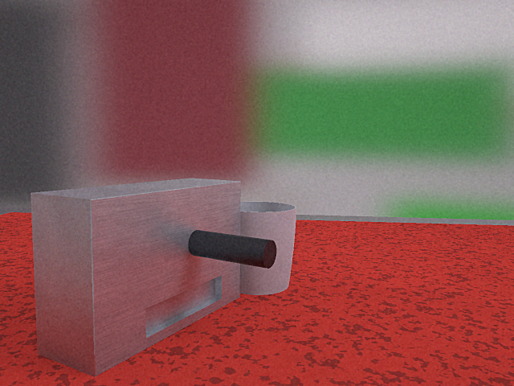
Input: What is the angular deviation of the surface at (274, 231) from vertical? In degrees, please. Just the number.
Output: 2
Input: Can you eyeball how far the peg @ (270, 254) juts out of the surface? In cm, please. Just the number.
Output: 6.7
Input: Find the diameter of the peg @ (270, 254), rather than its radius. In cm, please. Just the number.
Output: 2.1
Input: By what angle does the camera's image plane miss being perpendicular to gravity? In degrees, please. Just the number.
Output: 84
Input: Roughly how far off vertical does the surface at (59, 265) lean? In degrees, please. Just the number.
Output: 0
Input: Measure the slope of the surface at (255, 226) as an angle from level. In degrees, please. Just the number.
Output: 88
